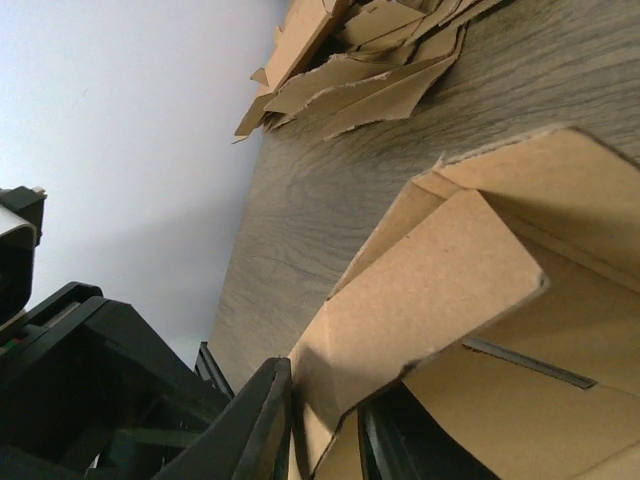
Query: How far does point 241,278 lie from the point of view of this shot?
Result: Its depth is about 61.2 centimeters.
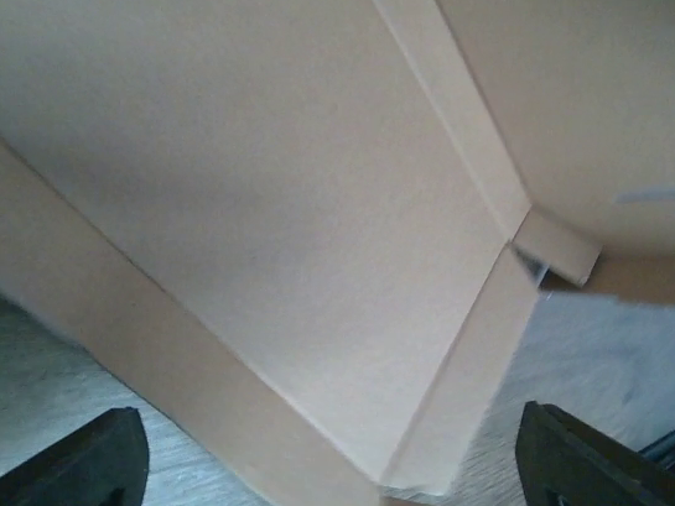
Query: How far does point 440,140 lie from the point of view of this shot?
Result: Its depth is about 21.1 centimeters.
